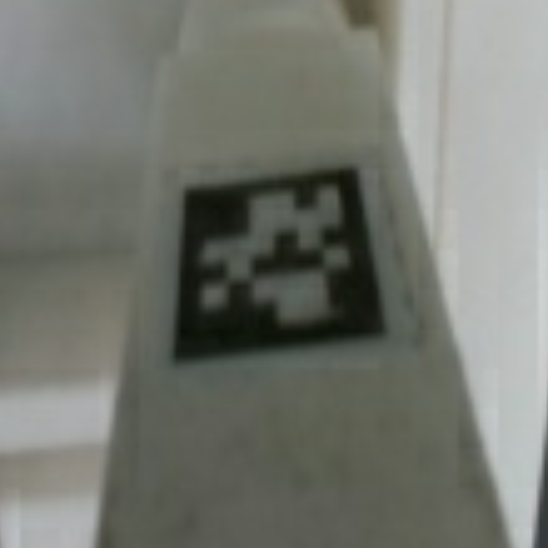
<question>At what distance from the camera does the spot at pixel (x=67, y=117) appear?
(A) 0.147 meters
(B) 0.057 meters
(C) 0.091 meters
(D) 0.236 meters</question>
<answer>(A) 0.147 meters</answer>
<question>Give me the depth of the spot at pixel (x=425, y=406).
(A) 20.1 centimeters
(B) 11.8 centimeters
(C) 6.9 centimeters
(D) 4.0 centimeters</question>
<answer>(C) 6.9 centimeters</answer>
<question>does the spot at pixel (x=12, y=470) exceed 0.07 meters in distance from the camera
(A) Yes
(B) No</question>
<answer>(A) Yes</answer>
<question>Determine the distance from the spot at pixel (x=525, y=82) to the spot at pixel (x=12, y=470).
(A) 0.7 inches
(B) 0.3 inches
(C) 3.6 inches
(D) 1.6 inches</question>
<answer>(C) 3.6 inches</answer>
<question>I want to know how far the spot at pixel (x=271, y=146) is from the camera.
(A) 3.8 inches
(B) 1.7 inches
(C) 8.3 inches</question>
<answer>(A) 3.8 inches</answer>
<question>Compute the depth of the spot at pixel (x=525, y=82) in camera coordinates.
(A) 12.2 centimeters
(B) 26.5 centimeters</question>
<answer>(A) 12.2 centimeters</answer>
